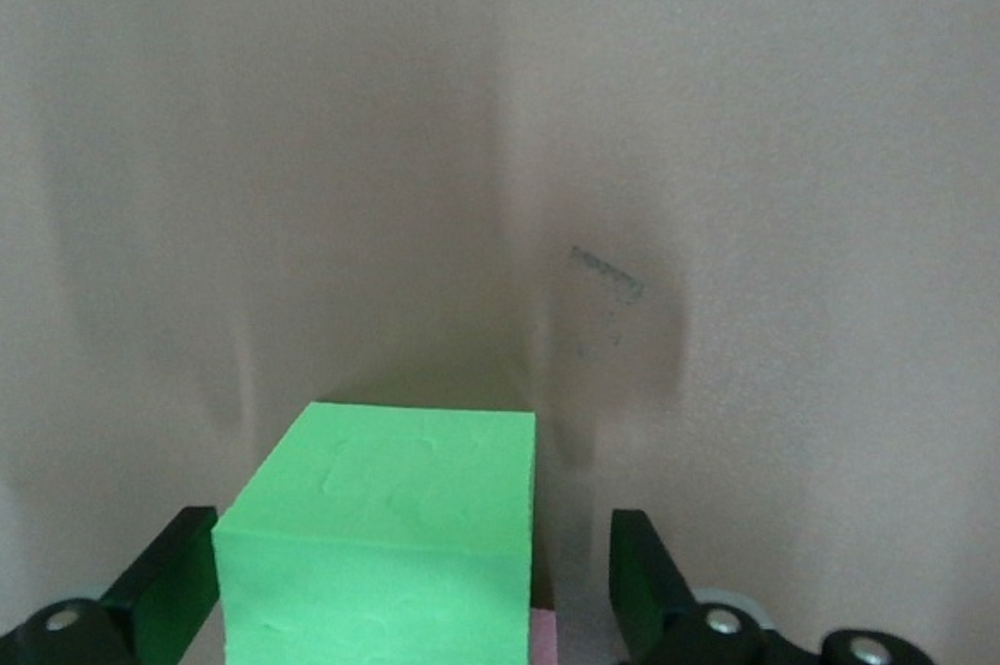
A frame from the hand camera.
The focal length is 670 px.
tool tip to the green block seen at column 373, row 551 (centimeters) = 4.9
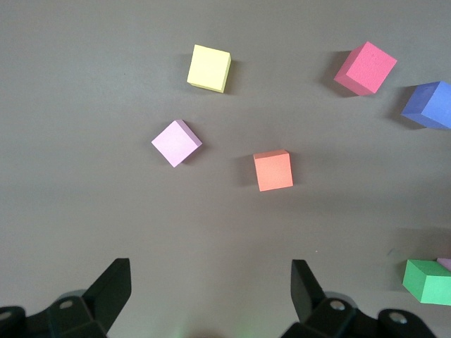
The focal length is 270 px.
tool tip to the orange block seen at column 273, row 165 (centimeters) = 34.0
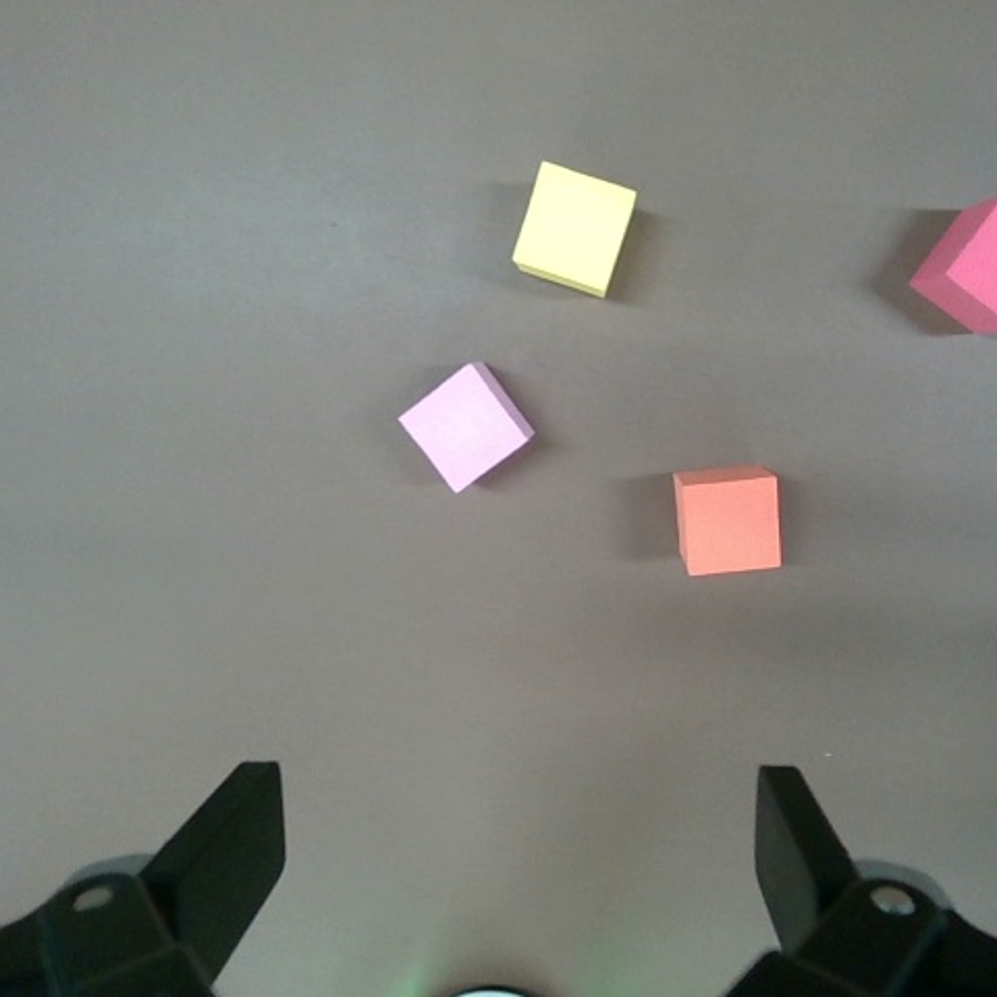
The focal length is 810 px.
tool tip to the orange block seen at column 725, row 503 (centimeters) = 37.6
